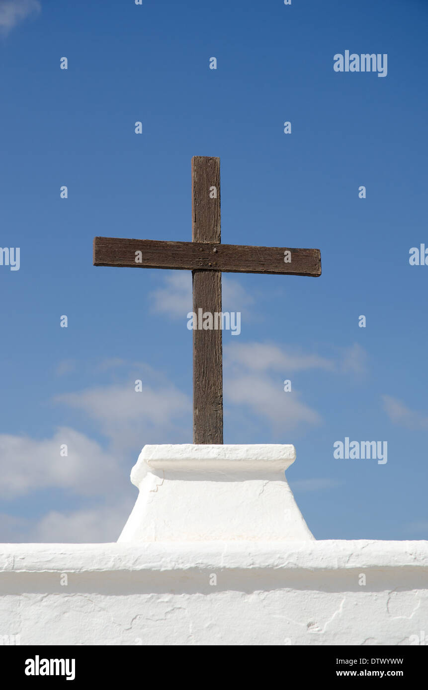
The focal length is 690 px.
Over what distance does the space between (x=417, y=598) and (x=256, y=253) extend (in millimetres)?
2172

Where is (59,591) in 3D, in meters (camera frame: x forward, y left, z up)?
(3.22, 0.72, -1.15)

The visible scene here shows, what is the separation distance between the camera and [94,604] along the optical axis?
3.21 m

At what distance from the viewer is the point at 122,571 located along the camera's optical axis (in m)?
3.24

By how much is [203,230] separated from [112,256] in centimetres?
61

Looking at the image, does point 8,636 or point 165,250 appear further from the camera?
point 165,250

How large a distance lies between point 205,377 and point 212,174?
1326mm

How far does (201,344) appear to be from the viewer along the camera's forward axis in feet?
13.4

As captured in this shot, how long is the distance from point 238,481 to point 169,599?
834 mm

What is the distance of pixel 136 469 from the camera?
4.11 m

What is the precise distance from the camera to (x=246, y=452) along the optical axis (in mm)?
3828

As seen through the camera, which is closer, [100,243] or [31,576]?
[31,576]

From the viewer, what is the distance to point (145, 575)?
326 centimetres

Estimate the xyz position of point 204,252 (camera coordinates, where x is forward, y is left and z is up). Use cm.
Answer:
(424, 6, 56)

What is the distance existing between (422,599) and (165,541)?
1.33m

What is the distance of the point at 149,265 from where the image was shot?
13.7 feet

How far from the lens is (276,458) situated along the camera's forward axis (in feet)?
12.7

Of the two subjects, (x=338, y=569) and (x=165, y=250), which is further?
(x=165, y=250)

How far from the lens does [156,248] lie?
4156mm

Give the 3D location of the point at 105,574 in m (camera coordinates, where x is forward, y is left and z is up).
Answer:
(3.24, 0.51, -1.07)
